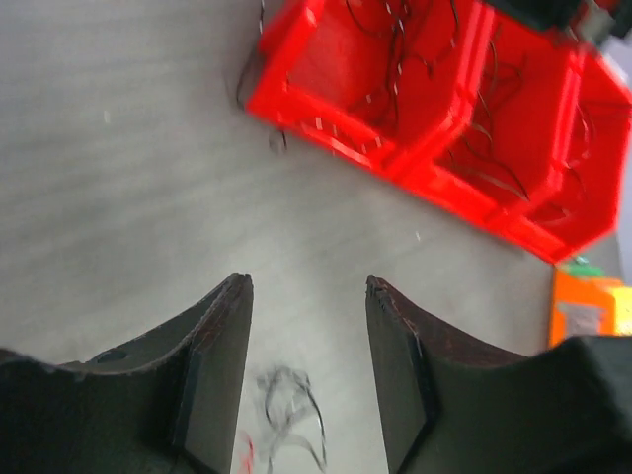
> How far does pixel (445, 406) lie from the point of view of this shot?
0.068m
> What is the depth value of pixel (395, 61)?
0.310m
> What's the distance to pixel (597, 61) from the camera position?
0.341m
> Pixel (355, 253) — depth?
0.308m
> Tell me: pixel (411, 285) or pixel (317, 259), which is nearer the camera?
pixel (317, 259)
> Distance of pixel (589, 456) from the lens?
0.038m
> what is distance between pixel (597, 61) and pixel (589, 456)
0.416m
